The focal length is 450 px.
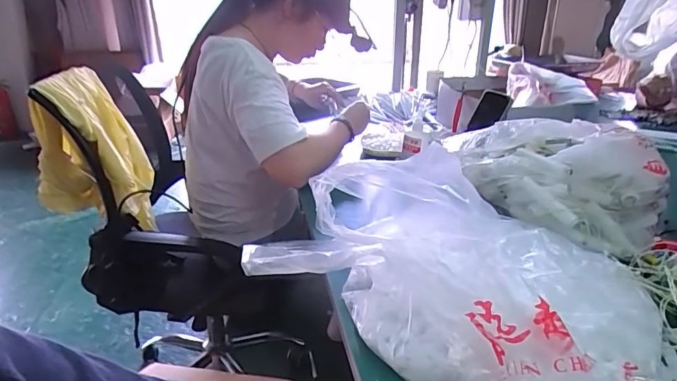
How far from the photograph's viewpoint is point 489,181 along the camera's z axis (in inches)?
26.93

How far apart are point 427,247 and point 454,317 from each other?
0.067 meters

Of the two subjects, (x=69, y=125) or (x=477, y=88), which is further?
(x=477, y=88)

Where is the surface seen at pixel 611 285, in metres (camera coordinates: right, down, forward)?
(0.271, 0.094, 0.444)

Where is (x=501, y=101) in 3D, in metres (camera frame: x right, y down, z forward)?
(0.313, -0.171, 0.860)

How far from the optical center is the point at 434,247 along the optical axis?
42.4cm

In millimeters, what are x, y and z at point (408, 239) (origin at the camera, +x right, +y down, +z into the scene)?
(67, 47, 428)

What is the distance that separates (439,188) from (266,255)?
197 millimetres

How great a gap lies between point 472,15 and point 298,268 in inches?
43.68

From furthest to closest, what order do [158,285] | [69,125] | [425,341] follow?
[158,285]
[69,125]
[425,341]

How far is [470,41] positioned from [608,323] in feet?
4.050

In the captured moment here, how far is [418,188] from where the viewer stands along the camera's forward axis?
486mm

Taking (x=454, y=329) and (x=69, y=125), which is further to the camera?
(x=69, y=125)

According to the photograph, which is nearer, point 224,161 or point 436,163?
point 436,163

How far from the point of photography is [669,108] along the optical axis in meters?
1.120

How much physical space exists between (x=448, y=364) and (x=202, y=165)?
28.99 inches

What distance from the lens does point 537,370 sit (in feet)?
1.193

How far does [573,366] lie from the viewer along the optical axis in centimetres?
36.2

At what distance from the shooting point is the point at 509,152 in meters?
0.687

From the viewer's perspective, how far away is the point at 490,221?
0.555 metres

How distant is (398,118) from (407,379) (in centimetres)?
100.3

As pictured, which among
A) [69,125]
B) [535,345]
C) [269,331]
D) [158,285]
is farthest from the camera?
[269,331]

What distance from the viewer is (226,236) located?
104.2 centimetres
